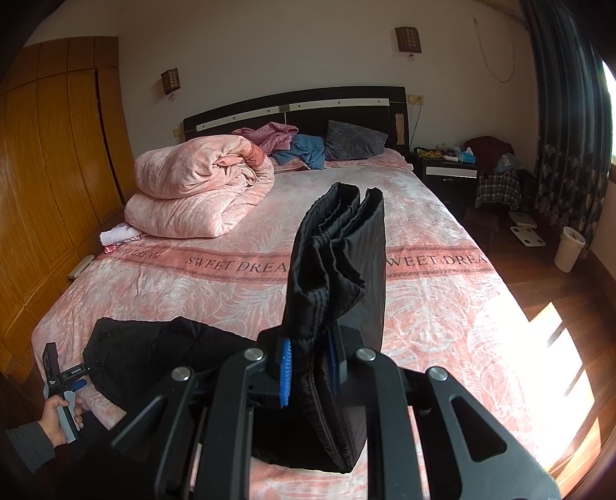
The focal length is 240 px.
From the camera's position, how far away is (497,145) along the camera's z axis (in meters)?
1.362

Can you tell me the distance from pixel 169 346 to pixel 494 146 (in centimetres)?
232.6

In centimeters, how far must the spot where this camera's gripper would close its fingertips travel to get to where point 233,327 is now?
41.8

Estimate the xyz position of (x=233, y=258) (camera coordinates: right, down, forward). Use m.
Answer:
(-0.239, 0.022, 0.721)

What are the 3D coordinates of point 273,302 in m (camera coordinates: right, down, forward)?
(-0.082, 0.118, 0.541)

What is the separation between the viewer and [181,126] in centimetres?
182.9

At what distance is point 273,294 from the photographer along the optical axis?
0.563 m

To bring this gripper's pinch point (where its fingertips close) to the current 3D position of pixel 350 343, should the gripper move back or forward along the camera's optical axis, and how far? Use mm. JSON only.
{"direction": "back", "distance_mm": 43}

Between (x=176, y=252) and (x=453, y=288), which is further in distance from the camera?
(x=176, y=252)

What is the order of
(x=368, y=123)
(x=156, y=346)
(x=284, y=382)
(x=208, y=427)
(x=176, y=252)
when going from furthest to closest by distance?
(x=368, y=123)
(x=176, y=252)
(x=156, y=346)
(x=284, y=382)
(x=208, y=427)

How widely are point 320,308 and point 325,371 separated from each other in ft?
0.095

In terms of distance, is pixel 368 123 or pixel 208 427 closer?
pixel 208 427

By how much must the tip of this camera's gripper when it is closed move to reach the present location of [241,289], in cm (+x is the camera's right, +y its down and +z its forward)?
(-17.5, 6.2, 46.1)

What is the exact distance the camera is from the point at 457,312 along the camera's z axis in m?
0.435

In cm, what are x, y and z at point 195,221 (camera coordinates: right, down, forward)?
(-43.3, -11.5, 82.0)

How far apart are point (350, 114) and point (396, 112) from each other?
0.381 meters

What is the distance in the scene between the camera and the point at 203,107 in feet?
5.651

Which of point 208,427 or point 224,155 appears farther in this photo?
point 224,155

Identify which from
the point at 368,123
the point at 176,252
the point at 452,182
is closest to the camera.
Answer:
the point at 176,252

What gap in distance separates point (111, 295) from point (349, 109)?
6.321 feet

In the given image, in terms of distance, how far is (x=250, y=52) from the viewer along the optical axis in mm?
1426

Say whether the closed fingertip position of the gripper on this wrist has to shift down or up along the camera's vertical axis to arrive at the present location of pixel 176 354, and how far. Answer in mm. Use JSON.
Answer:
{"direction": "down", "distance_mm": 168}

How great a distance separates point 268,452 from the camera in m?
0.249

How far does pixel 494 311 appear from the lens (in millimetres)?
419

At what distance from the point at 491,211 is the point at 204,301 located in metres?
2.214

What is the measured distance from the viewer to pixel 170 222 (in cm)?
84.3

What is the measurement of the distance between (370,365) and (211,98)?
2.329 meters
